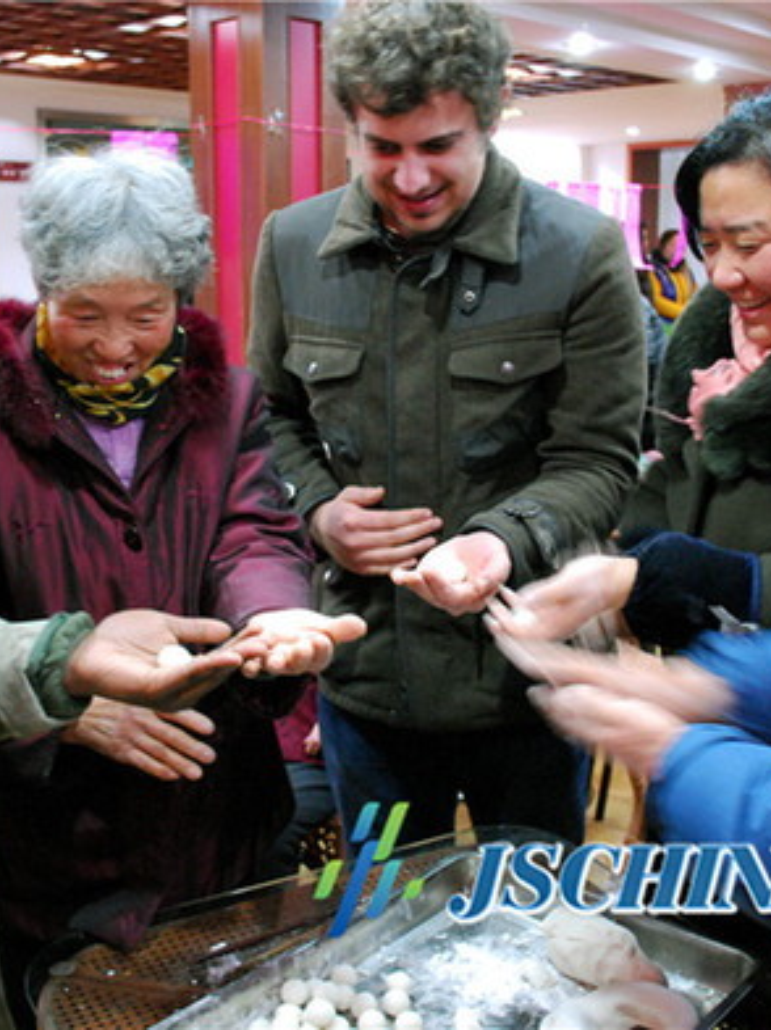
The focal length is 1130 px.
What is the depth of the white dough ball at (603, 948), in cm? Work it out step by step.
Opposite edges: (545, 951), (663, 974)
Physical size ≈ 15.5 cm
Size in pixels = √((663 - 545)² + (974 - 951)²) = 120 px
Depth = focal length × physical size / size in pixels = 1130 × 15.5 / 120 = 146.0 cm
